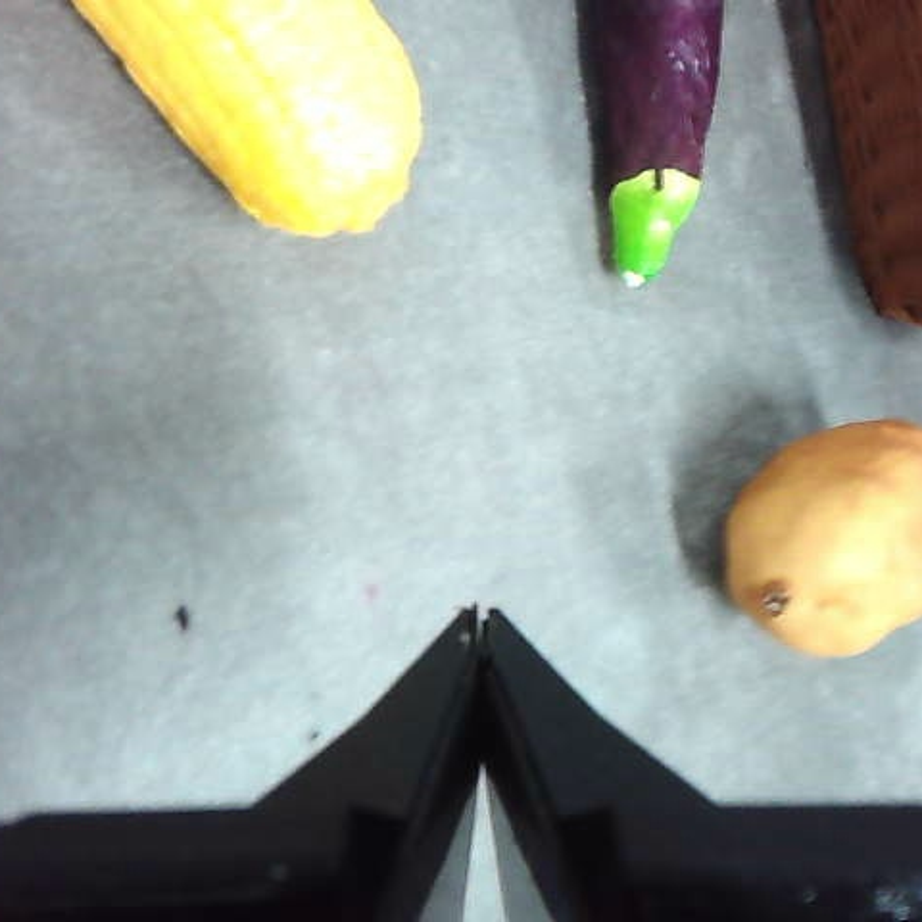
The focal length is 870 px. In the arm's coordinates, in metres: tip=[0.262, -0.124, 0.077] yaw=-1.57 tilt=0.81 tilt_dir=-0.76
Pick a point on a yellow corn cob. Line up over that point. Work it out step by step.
Yellow corn cob: pixel (292, 95)
Going straight down, the gripper lands at: (290, 640)
Offset right in the image ≈ -0.022 m
Offset up in the image ≈ 0.099 m
Image right, in the arm's axes = (cos(yaw), sin(yaw)) = (cos(-1.57), sin(-1.57)) = (0.001, -1.000)
Image up, in the arm's axes = (-sin(yaw), cos(yaw)) = (1.000, 0.001)
Move = offset right · image right + offset up · image up = -0.022 · (0.001, -1.000) + 0.099 · (1.000, 0.001) = (0.099, 0.022) m
New position = tip + move = (0.262, -0.124) + (0.099, 0.022) = (0.361, -0.102) m
Distance to move = √(0.099² + 0.022²) = 0.101 m
Lined up before the move (within 0.02 m)? 0.101 ≥ 0.02, so no
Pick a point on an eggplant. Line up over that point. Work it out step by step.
Eggplant: pixel (650, 48)
Going straight down, the gripper lands at: (290, 640)
Offset right in the image ≈ 0.086 m
Offset up in the image ≈ 0.160 m
Image right, in the arm's axes = (cos(yaw), sin(yaw)) = (cos(-1.57), sin(-1.57)) = (0.001, -1.000)
Image up, in the arm's axes = (-sin(yaw), cos(yaw)) = (1.000, 0.001)
Move = offset right · image right + offset up · image up = 0.086 · (0.001, -1.000) + 0.160 · (1.000, 0.001) = (0.160, -0.086) m
New position = tip + move = (0.262, -0.124) + (0.160, -0.086) = (0.422, -0.210) m
Distance to move = √(0.160² + (-0.086)²) = 0.182 m
Lined up before the move (within 0.02 m)? 0.182 ≥ 0.02, so no
